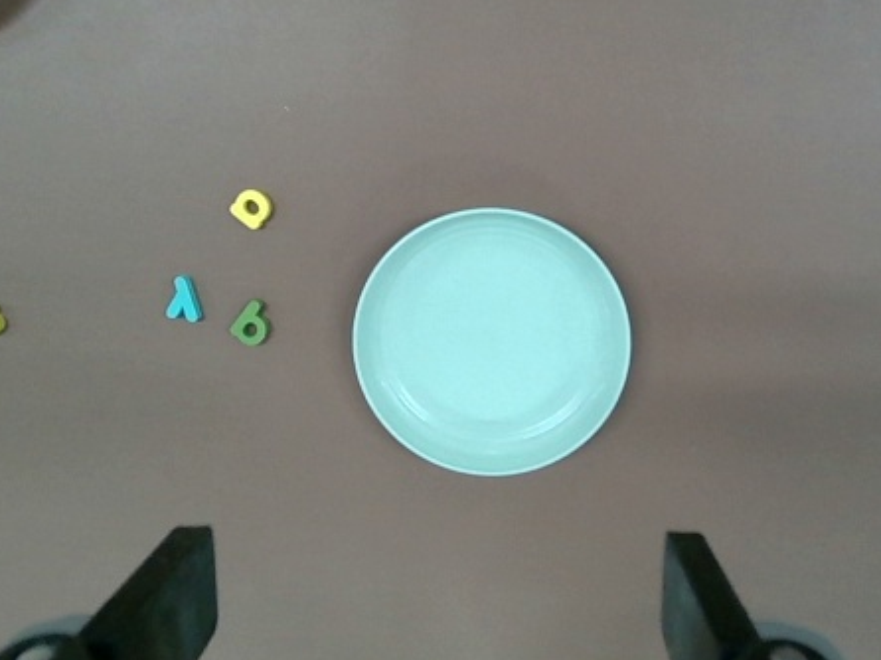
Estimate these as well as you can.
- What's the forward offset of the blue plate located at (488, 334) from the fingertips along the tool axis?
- Approx. 40.1 centimeters.
